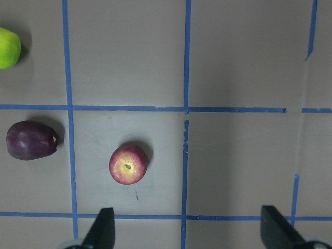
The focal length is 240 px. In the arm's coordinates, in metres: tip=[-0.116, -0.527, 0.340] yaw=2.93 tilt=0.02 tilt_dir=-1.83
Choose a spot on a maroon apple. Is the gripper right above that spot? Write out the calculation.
Maroon apple: pixel (128, 164)
Spot straight below the gripper: (174, 137)
Gap right in the image ≈ -0.089 m
Gap up in the image ≈ -0.043 m
Image right, in the arm's axes = (cos(yaw), sin(yaw)) = (cos(2.93), sin(2.93)) = (-0.978, 0.210)
Image up, in the arm's axes = (-sin(yaw), cos(yaw)) = (-0.210, -0.978)
Move = gap right × image right + gap up × image up = -0.089 × (-0.978, 0.210) + (-0.043) × (-0.210, -0.978) = (0.096, 0.023) m
Goal = tip + move = (-0.116, -0.527) + (0.096, 0.023) = (-0.020, -0.504) m
Length of the move = √(0.096² + 0.023²) = 0.099 m
Lined up (within 0.02 m)? 0.099 ≥ 0.02, so no
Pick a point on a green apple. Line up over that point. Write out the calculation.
Green apple: pixel (7, 48)
Spot straight below the gripper: (174, 137)
Gap right in the image ≈ -0.292 m
Gap up in the image ≈ 0.175 m
Image right, in the arm's axes = (cos(yaw), sin(yaw)) = (cos(2.93), sin(2.93)) = (-0.978, 0.210)
Image up, in the arm's axes = (-sin(yaw), cos(yaw)) = (-0.210, -0.978)
Move = gap right × image right + gap up × image up = -0.292 × (-0.978, 0.210) + 0.175 × (-0.210, -0.978) = (0.249, -0.232) m
Goal = tip + move = (-0.116, -0.527) + (0.249, -0.232) = (0.133, -0.759) m
Length of the move = √(0.249² + (-0.232)²) = 0.340 m
Lined up before moving (within 0.02 m)? 0.340 ≥ 0.02, so no
